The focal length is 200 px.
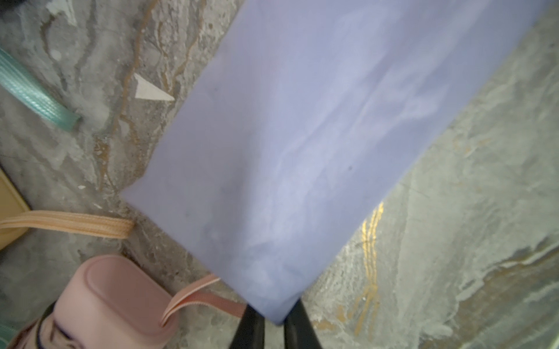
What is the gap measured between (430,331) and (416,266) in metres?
0.038

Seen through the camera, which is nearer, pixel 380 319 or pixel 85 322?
pixel 85 322

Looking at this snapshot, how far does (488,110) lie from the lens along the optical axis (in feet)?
0.268

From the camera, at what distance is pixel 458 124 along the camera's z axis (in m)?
0.084

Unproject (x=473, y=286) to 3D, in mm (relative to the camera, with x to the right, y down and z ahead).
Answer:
(99, 50, 97)

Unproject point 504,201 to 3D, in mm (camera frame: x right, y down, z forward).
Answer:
(104, 10, 88)

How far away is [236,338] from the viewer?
0.063 meters

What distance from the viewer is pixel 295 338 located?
0.061 metres

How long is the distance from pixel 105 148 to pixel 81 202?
0.107ft

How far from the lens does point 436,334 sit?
4.09 inches

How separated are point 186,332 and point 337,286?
9.1 centimetres

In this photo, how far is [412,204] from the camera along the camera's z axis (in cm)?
9.1

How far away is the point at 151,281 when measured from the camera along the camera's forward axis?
10.4cm

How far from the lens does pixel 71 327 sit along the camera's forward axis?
0.278ft

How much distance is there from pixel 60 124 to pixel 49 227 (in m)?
0.057

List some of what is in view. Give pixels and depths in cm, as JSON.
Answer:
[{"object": "pink umbrella handle", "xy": [120, 290], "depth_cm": 9.2}]
